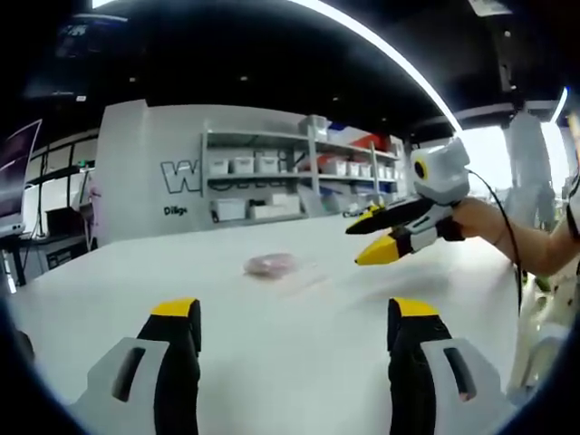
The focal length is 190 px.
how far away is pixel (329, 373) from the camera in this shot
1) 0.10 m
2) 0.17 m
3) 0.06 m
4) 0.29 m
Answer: 1
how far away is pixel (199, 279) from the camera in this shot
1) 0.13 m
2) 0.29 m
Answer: 2
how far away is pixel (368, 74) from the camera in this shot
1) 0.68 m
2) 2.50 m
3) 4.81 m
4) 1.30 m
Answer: 2
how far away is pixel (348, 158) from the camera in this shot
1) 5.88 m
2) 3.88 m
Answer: 2
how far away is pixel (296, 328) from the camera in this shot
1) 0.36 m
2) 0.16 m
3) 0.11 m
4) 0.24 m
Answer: 2
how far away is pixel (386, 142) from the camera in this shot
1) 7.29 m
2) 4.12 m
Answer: 2
